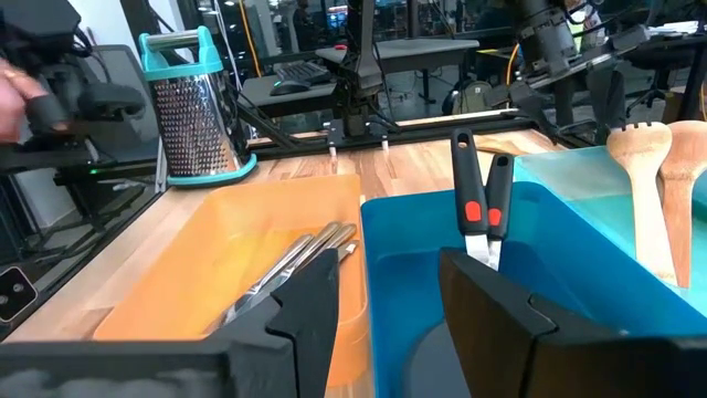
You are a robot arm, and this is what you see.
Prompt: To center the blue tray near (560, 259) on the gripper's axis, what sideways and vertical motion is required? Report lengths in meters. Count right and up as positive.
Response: +0.172, -0.108

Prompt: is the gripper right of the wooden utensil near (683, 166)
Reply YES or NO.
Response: NO

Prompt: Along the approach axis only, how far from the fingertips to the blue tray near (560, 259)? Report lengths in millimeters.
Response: 191

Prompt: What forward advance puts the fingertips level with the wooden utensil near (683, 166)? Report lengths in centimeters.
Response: 24.1

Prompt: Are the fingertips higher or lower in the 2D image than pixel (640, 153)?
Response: lower

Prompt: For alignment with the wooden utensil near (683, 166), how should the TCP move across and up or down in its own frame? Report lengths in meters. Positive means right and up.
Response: +0.303, -0.035

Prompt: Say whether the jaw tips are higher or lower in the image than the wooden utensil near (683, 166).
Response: lower

